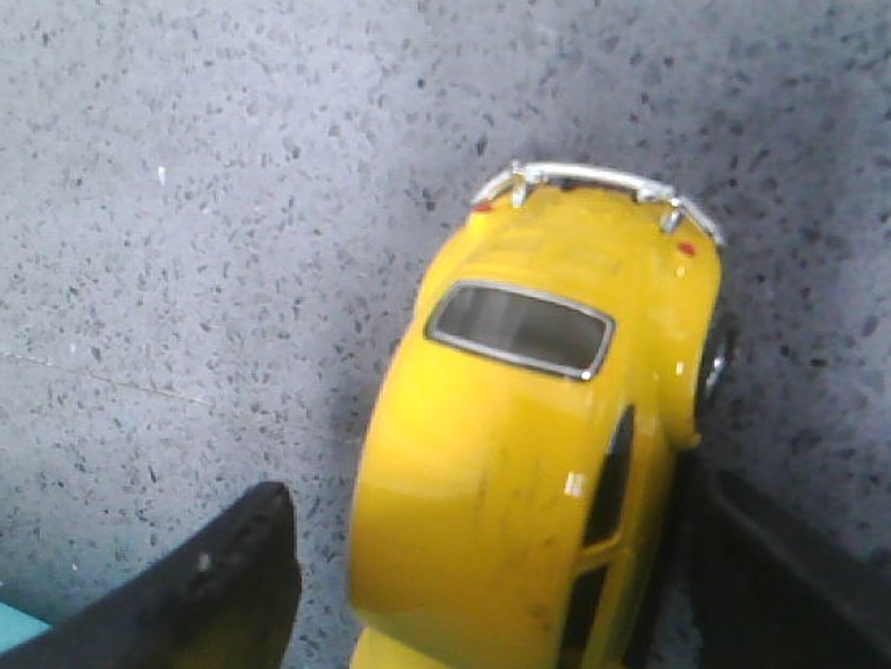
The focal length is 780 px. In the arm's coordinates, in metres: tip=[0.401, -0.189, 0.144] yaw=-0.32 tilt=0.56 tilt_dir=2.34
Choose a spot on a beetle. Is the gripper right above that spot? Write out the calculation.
Beetle: at (521, 477)
Where the gripper would land: (485, 572)
Error right in the image ≈ 0.011 m
Error up in the image ≈ 0.018 m
Image right, in the arm's axes = (cos(yaw), sin(yaw)) = (cos(-0.32), sin(-0.32)) = (0.949, -0.315)
Image up, in the arm's axes = (-sin(yaw), cos(yaw)) = (0.315, 0.949)
Move = error right × image right + error up × image up = 0.011 × (0.949, -0.315) + 0.018 × (0.315, 0.949) = (0.016, 0.014) m
New position = tip + move = (0.401, -0.189) + (0.016, 0.014) = (0.417, -0.175) m
Length of the move = √(0.016² + 0.014²) = 0.021 m
Lined up (within 0.02 m)? 0.021 ≥ 0.02, so no
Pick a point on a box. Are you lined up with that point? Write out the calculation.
Box: at (5, 623)
Where the gripper would land: (485, 572)
Error right in the image ≈ -0.145 m
Error up in the image ≈ -0.050 m
Image right, in the arm's axes = (cos(yaw), sin(yaw)) = (cos(-0.32), sin(-0.32)) = (0.949, -0.315)
Image up, in the arm's axes = (-sin(yaw), cos(yaw)) = (0.315, 0.949)
Move = error right × image right + error up × image up = -0.145 × (0.949, -0.315) + (-0.050) × (0.315, 0.949) = (-0.153, -0.002) m
New position = tip + move = (0.401, -0.189) + (-0.153, -0.002) = (0.248, -0.191) m
Length of the move = √((-0.153)² + (-0.002)²) = 0.153 m
Lined up (within 0.02 m)? 0.153 ≥ 0.02, so no
